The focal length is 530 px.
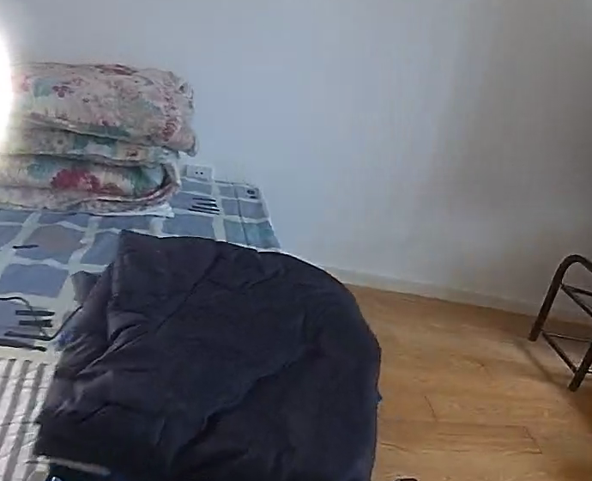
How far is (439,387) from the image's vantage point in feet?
4.45

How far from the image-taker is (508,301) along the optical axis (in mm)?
2093

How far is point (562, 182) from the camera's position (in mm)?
2068

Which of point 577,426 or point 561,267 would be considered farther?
point 561,267

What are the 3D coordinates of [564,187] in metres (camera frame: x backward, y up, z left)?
(-2.077, 0.267, -1.156)

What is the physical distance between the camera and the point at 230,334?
19.23 inches

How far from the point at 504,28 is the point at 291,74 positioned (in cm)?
86.1

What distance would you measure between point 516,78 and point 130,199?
1529mm

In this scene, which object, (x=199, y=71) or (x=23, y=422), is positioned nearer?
(x=23, y=422)

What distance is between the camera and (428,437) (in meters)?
1.14

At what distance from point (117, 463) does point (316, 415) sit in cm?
16.9

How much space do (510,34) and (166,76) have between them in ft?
4.44

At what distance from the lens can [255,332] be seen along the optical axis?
0.50 metres

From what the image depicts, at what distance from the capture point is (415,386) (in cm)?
133.8

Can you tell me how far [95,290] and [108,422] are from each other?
171 millimetres

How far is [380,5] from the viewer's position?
1711mm

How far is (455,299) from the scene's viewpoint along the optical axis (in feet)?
6.57

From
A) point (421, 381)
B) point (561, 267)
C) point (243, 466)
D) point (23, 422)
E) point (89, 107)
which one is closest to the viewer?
point (243, 466)

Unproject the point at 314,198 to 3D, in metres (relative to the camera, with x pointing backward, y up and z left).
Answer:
(-1.894, 0.149, -0.067)

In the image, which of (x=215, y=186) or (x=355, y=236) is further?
(x=355, y=236)

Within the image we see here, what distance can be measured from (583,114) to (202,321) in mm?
2099

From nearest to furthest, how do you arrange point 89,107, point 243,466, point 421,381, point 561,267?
1. point 243,466
2. point 89,107
3. point 421,381
4. point 561,267

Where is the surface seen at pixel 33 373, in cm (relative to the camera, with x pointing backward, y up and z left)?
(-57.8, -15.6, 32.2)
